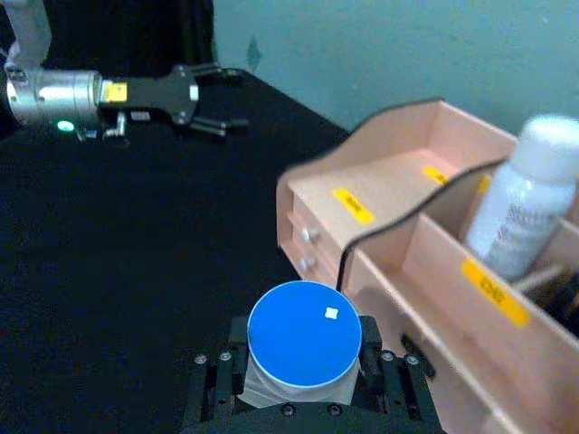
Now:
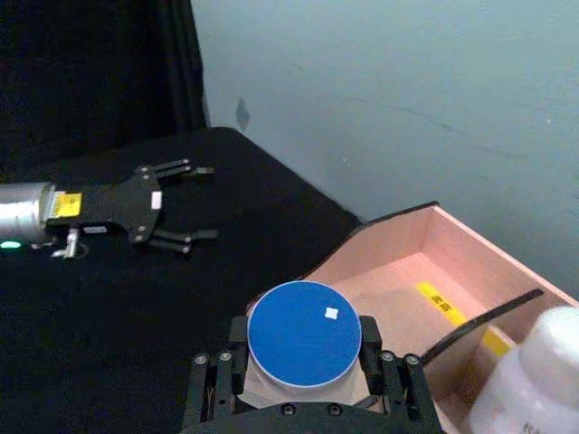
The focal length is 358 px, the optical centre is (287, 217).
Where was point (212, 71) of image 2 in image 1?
[223, 12]
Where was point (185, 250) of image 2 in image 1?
[222, 134]
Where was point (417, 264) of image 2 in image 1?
[423, 157]
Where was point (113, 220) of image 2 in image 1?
[157, 106]
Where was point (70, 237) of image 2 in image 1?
[119, 119]
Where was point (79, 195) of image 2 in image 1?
[125, 85]
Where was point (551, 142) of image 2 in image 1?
[547, 40]
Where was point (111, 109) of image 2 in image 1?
[124, 47]
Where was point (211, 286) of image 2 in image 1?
[234, 188]
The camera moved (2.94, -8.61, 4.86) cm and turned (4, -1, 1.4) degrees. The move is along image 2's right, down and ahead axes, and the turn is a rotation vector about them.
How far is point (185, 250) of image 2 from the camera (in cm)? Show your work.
In image 1: (222, 134)
Lens distortion: small
Corrected for the turn = (222, 134) rotated by (-4, 1, -1.4) degrees = (228, 162)
Disparity in y = 162 - 250 = -88 px
Pixels from centre = 162 - 217 = -55 px
Depth = (focal length · move down - pixels from centre · move ahead) / disparity = (358 · (-8.61) - (-55) · 4.86) / (-88) = (-3082.38 - (-267.3)) / (-88) = -2815.08 / (-88) = 32.0 cm
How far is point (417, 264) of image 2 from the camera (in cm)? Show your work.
In image 1: (423, 157)
Lens distortion: small
Corrected for the turn = (423, 157) rotated by (-4, 1, -1.4) degrees = (428, 179)
Disparity in y = 179 - 264 = -85 px
Pixels from centre = 179 - 217 = -38 px
Depth = (focal length · move down - pixels from centre · move ahead) / disparity = (358 · (-8.61) - (-38) · 4.86) / (-85) = (-3082.38 - (-184.68)) / (-85) = -2897.7 / (-85) = 34.1 cm
